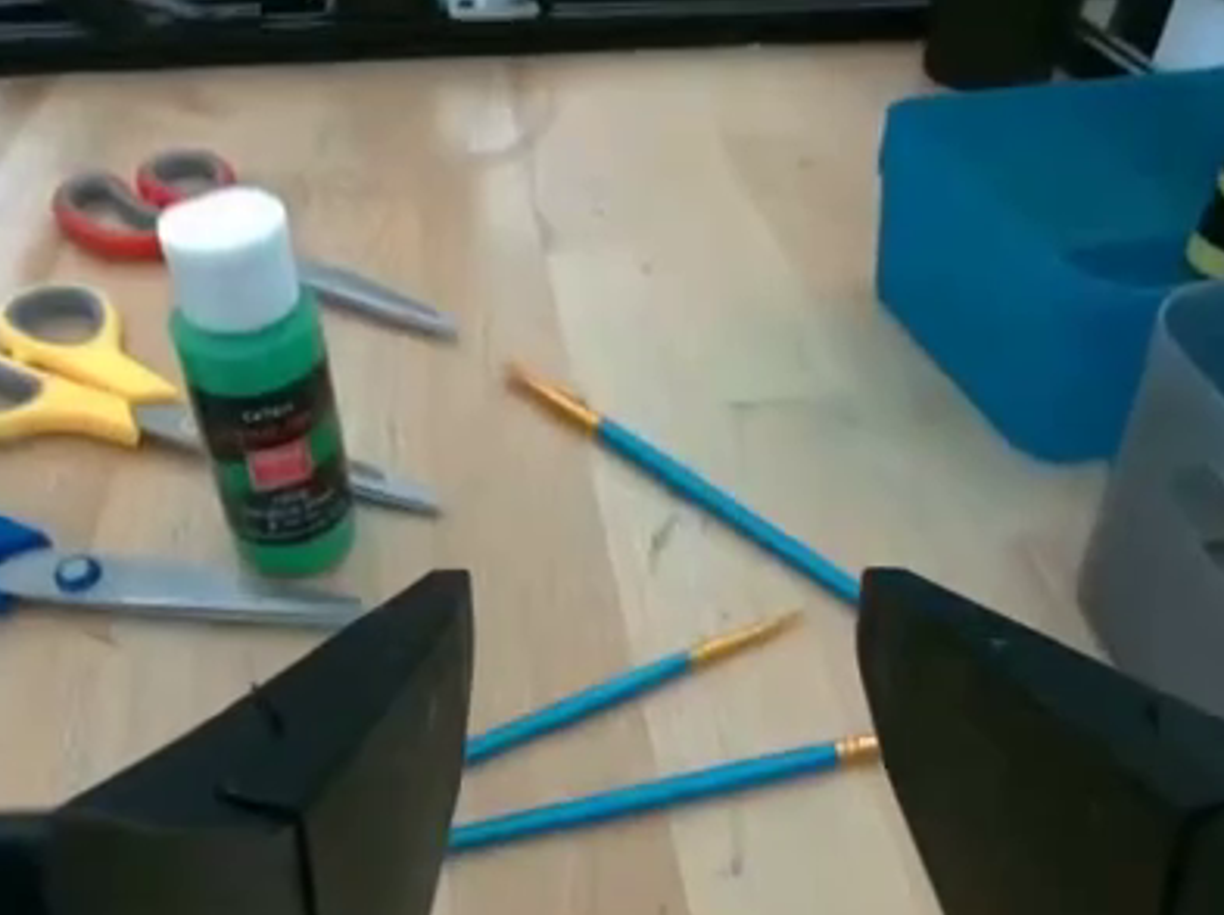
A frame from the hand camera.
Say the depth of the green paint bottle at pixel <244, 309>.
about 215 mm

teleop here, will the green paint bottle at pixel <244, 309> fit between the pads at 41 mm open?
yep

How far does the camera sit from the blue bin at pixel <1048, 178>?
about 375 mm

